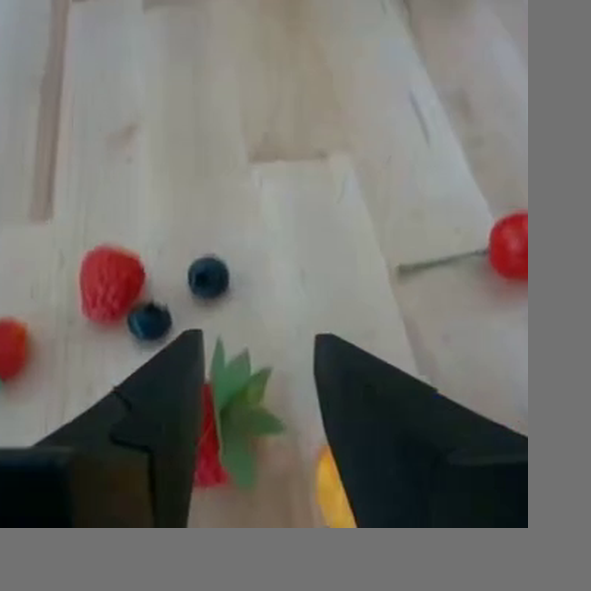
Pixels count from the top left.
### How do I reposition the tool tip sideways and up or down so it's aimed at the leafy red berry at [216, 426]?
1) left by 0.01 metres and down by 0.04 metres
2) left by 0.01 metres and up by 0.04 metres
1

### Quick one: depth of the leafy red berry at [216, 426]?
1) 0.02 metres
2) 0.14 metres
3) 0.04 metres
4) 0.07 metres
2

